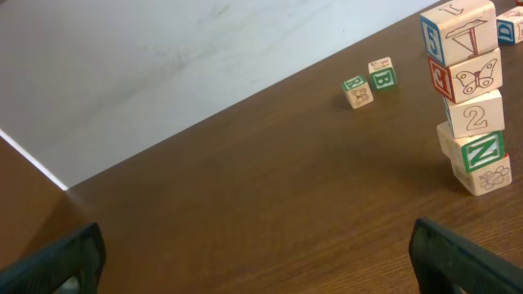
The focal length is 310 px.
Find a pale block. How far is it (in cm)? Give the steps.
Location: (458, 24)
Edges: (450, 1), (471, 58)
Apparent span = sqrt((471 - 450)**2 + (58 - 1)**2) = 61 px
True span ~ 3.9 cm
Depth = focal length * true span / apparent span = 310 * 3.9 / 61 = 19.8 cm
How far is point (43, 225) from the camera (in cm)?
62.4
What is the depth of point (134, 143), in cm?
67.2
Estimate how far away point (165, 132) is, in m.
0.662
